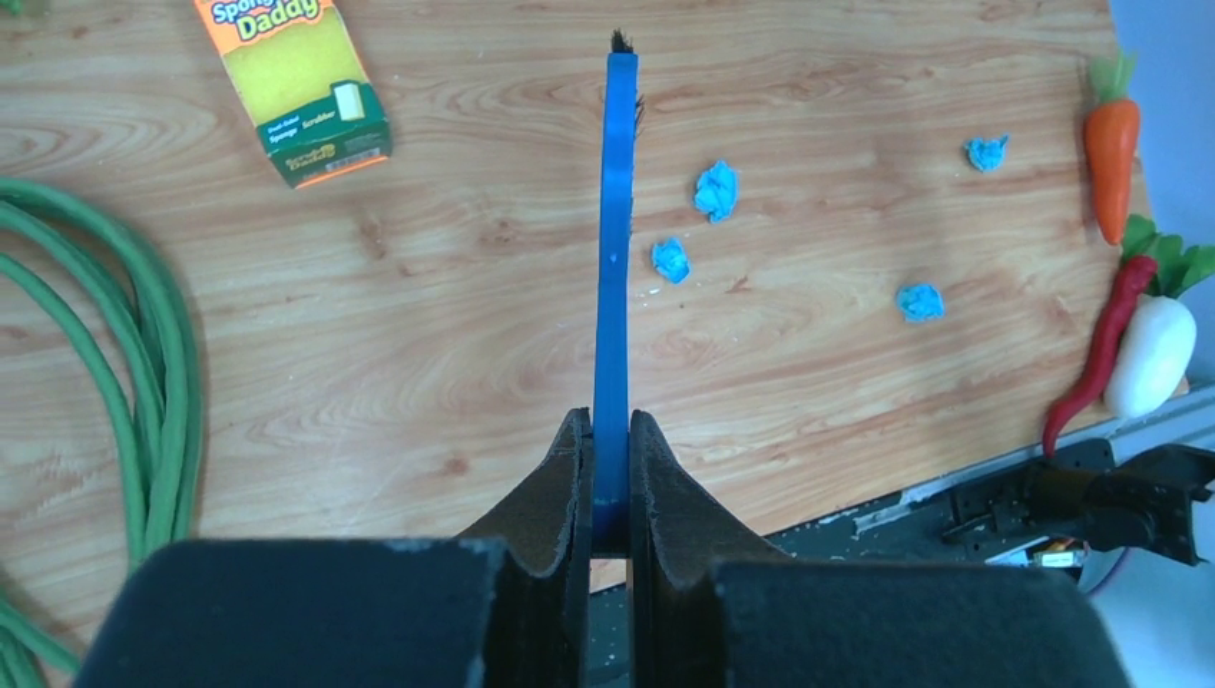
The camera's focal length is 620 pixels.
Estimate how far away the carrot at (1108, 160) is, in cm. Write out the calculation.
Real span ≈ 18.6 cm
Opposite edges: (1101, 230), (1119, 55)
Span in the image = √((1119 - 1101)² + (230 - 55)²) = 176 px
Depth = focal length × real span / span in the image = 620 × 18.6 / 176 = 65.5 cm
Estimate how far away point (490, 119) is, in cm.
45.8
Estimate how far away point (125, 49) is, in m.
0.39
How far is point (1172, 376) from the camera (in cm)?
58.8
